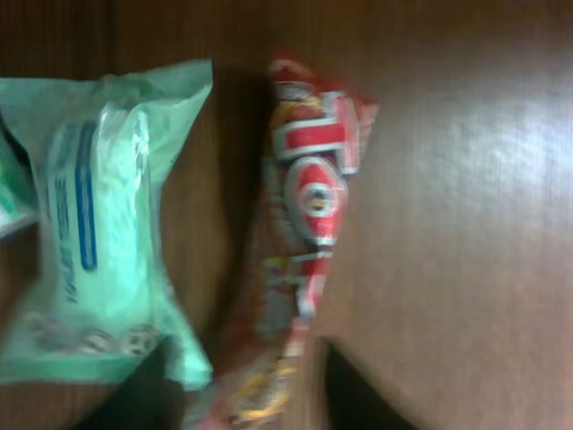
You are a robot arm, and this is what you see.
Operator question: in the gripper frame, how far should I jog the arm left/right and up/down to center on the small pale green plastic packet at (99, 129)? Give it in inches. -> left by 1.8in; up by 1.8in
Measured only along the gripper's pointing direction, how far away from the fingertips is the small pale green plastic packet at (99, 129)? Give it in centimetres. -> 4.9cm
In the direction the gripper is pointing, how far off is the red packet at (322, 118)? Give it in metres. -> 0.065m
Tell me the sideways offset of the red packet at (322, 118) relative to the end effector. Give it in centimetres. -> right by 2.7cm
